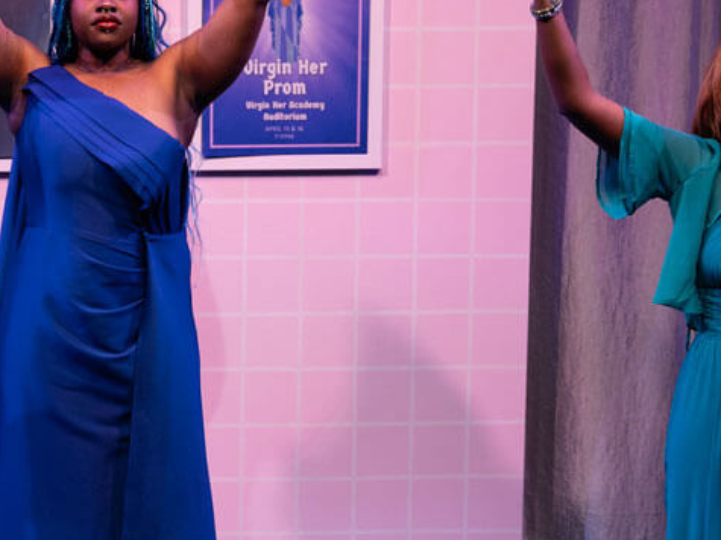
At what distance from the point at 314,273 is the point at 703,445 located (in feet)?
4.36

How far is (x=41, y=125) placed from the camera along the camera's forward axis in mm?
2437

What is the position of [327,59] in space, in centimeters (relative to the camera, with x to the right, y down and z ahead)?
(-9, -58, 363)

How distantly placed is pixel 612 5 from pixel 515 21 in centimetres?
53

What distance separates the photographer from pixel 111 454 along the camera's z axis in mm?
2516

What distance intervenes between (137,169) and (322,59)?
1307mm

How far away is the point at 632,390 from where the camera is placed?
4.24 metres

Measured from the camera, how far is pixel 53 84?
249cm

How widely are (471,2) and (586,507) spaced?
5.26 ft

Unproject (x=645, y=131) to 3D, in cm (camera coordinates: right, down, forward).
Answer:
(55, -28, 271)

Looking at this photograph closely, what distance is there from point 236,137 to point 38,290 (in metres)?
1.25

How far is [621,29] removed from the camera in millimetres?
4145

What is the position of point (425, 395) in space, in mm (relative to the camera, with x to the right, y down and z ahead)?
(175, 351, 3810)

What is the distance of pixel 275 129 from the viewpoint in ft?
11.9

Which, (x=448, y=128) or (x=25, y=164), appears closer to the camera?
(x=25, y=164)

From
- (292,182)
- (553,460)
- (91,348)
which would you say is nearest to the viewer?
(91,348)

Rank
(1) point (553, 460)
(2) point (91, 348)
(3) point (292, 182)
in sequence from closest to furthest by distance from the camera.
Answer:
(2) point (91, 348) < (3) point (292, 182) < (1) point (553, 460)

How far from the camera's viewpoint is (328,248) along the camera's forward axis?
371cm

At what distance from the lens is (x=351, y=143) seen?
3.67 metres

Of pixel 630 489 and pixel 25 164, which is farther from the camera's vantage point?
pixel 630 489

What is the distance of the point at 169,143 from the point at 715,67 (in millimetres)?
1114

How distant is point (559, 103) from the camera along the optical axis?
269 cm

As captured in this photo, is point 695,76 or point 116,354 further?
point 695,76
